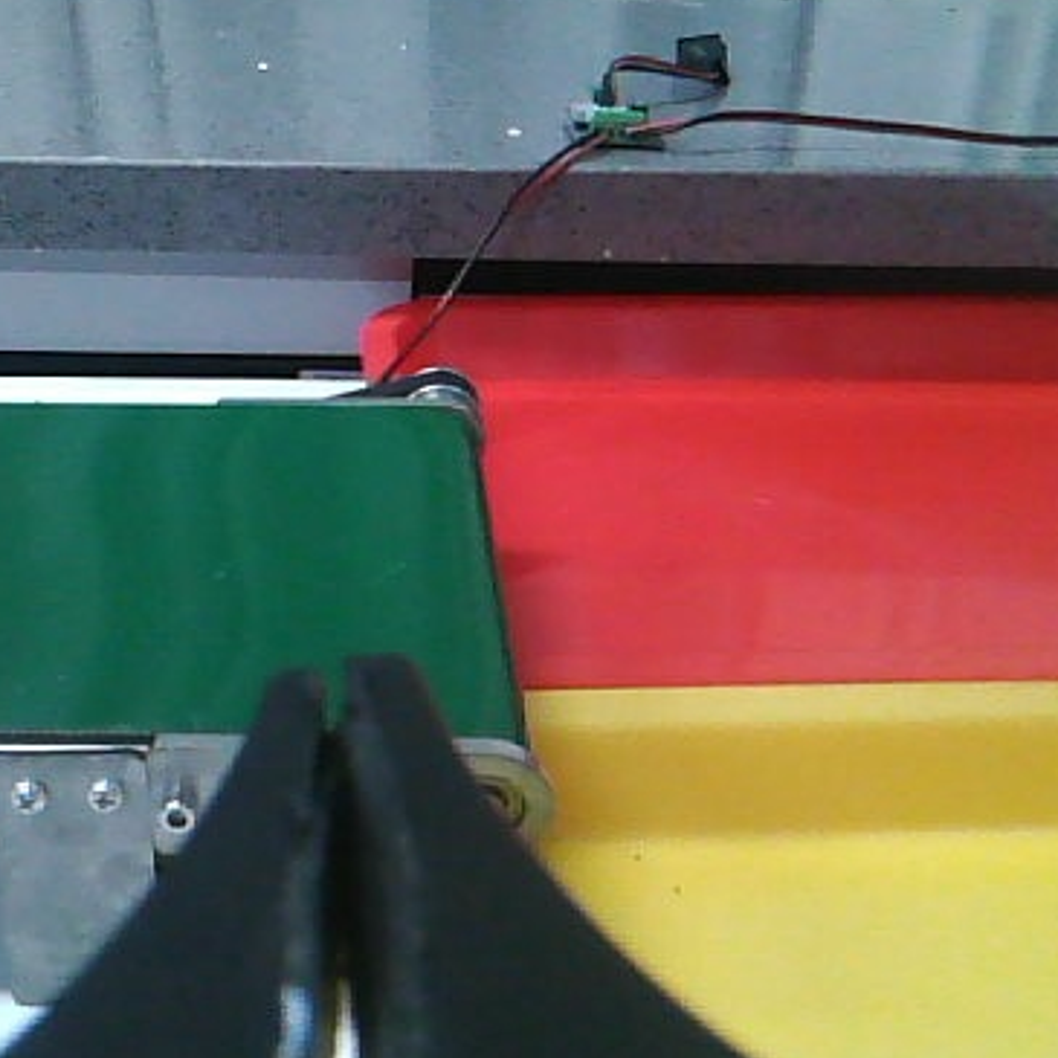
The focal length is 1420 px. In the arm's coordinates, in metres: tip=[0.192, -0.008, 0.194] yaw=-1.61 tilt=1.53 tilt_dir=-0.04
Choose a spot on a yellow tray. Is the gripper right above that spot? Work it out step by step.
Yellow tray: at (969, 900)
Spot straight below the gripper: below the image
Error right in the image: about 0.143 m
Error up in the image: about 0.173 m
Image right, in the arm's axes = (cos(yaw), sin(yaw)) = (cos(-1.61), sin(-1.61)) = (-0.039, -0.999)
Image up, in the arm's axes = (-sin(yaw), cos(yaw)) = (0.999, -0.039)
Move = error right * image right + error up * image up = 0.143 * (-0.039, -0.999) + 0.173 * (0.999, -0.039) = (0.167, -0.150) m
New position = tip + move = (0.192, -0.008) + (0.167, -0.150) = (0.359, -0.158) m
Distance to move = sqrt(0.167^2 + (-0.150)^2) = 0.224 m
Lined up (within 0.02 m)? 0.224 >= 0.02, so no
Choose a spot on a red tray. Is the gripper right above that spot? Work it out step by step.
Red tray: at (752, 491)
Spot straight below the gripper: below the image
Error right in the image: about 0.143 m
Error up in the image: about 0.366 m
Image right, in the arm's axes = (cos(yaw), sin(yaw)) = (cos(-1.61), sin(-1.61)) = (-0.039, -0.999)
Image up, in the arm's axes = (-sin(yaw), cos(yaw)) = (0.999, -0.039)
Move = error right * image right + error up * image up = 0.143 * (-0.039, -0.999) + 0.366 * (0.999, -0.039) = (0.360, -0.157) m
New position = tip + move = (0.192, -0.008) + (0.360, -0.157) = (0.552, -0.165) m
Distance to move = sqrt(0.360^2 + (-0.157)^2) = 0.393 m
Lined up (within 0.02 m)? 0.393 >= 0.02, so no
